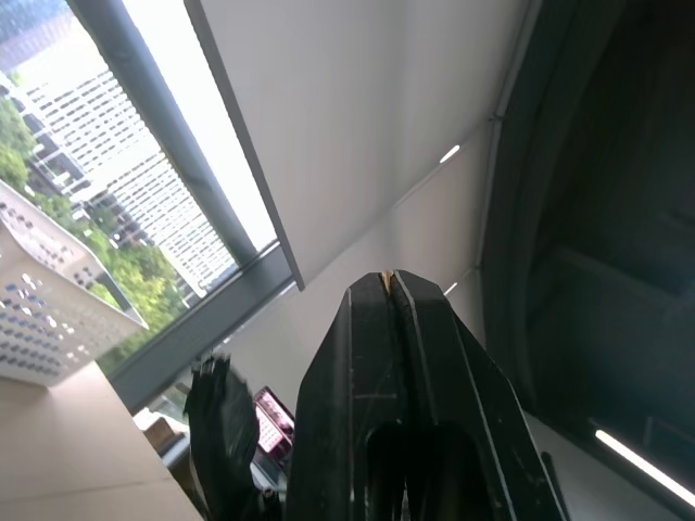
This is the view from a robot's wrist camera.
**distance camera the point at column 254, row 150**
93.4 cm

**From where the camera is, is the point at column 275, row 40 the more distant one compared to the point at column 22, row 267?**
yes

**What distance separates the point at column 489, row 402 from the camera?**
6.1 cm

